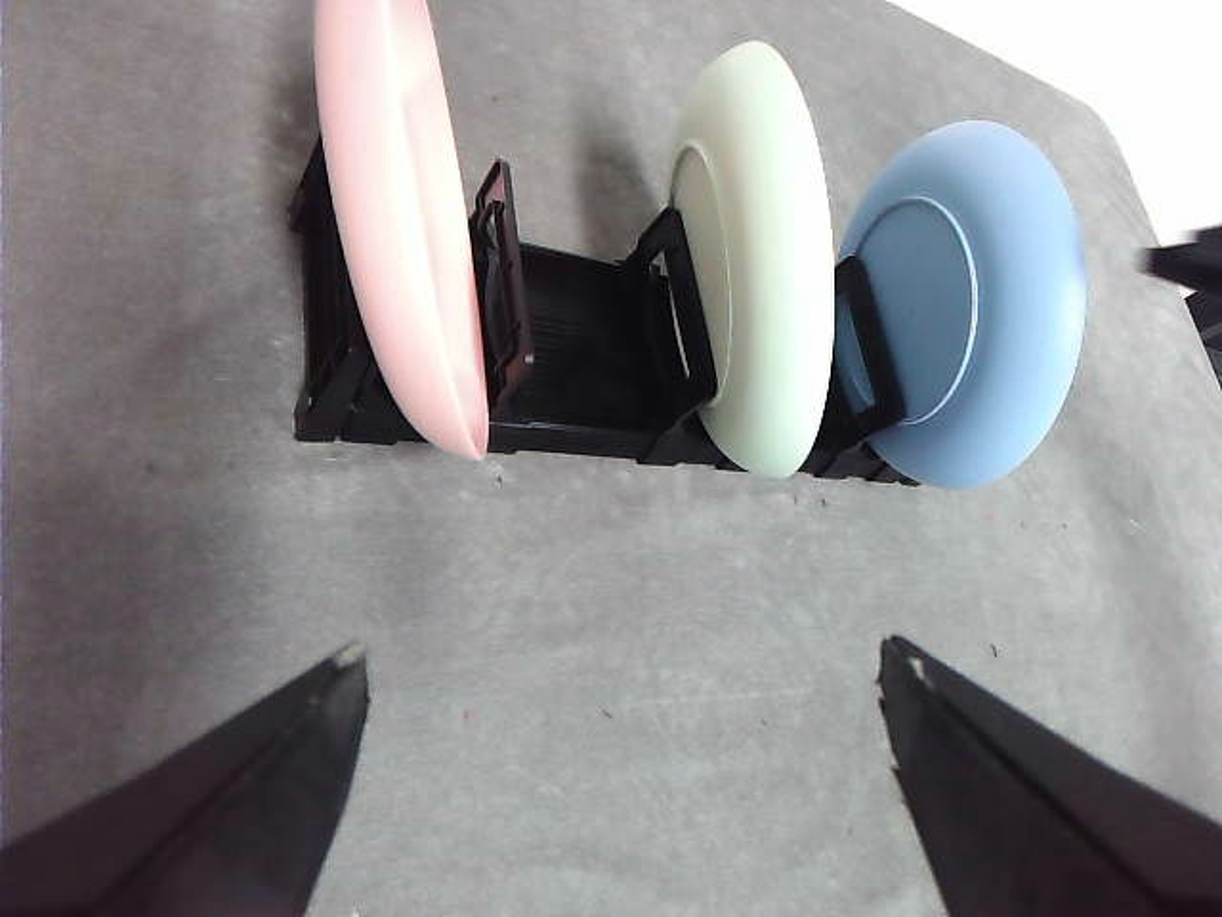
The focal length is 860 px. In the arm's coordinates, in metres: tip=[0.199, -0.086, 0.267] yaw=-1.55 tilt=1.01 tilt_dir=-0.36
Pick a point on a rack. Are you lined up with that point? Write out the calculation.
Rack: pixel (575, 344)
Spot straight below the gripper: (277, 861)
Error right in the picture ≈ 0.098 m
Error up in the picture ≈ 0.256 m
Picture right, in the arm's axes = (cos(yaw), sin(yaw)) = (cos(-1.55), sin(-1.55)) = (0.021, -1.000)
Picture up, in the arm's axes = (-sin(yaw), cos(yaw)) = (1.000, 0.021)
Move = error right × picture right + error up × picture up = 0.098 × (0.021, -1.000) + 0.256 × (1.000, 0.021) = (0.258, -0.093) m
New position = tip + move = (0.199, -0.086) + (0.258, -0.093) = (0.457, -0.179) m
Distance to move = √(0.258² + (-0.093)²) = 0.274 m
Lined up (within 0.02 m)? 0.274 ≥ 0.02, so no
